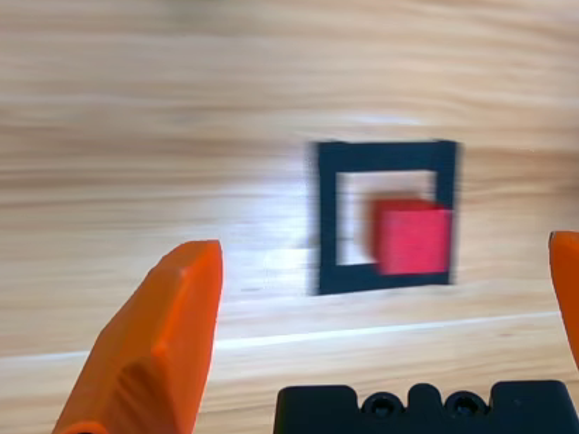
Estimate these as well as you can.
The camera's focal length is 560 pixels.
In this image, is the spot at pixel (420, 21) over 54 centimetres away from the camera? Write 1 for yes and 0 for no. 0
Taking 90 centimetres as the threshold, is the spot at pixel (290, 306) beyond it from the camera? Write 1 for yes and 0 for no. 0
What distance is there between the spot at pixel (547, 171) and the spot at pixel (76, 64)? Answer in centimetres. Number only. 31.3
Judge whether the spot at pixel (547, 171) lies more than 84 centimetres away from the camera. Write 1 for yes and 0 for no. 0
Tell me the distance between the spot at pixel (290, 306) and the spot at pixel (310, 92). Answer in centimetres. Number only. 14.1
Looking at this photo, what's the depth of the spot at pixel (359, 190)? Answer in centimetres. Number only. 36.6
